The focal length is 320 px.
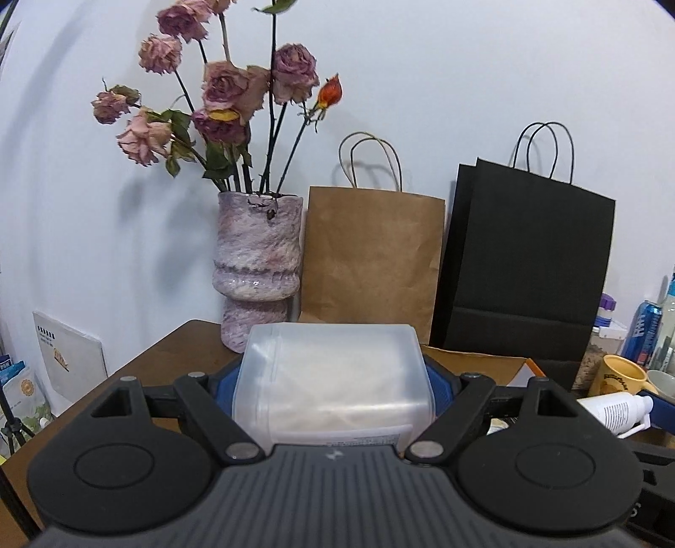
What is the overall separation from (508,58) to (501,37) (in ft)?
0.15

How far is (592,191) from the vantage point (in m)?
0.42

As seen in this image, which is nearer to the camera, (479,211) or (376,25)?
(479,211)

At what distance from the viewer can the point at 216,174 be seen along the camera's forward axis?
0.40 m

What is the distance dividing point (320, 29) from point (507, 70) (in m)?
0.34

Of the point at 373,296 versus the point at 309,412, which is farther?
the point at 373,296

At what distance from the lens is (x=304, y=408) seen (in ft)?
0.31

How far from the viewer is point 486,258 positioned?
1.258ft

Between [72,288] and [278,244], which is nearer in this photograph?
[278,244]

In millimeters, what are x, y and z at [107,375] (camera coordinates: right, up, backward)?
(-649, -269, -693)

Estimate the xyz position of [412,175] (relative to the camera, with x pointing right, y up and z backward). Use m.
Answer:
(0.122, 0.171, -0.476)

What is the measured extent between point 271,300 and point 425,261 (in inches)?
8.94

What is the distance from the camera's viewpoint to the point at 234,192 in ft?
1.28

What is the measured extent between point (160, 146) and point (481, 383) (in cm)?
41.1

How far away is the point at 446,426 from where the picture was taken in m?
0.07

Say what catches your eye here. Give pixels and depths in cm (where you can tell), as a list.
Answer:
- pink vase (257, 270): 41.4 cm
- worktop (169, 358): 41.3 cm
- clear plastic tub (333, 380)

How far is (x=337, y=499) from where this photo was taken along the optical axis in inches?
1.78

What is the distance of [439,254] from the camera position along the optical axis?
0.45 metres
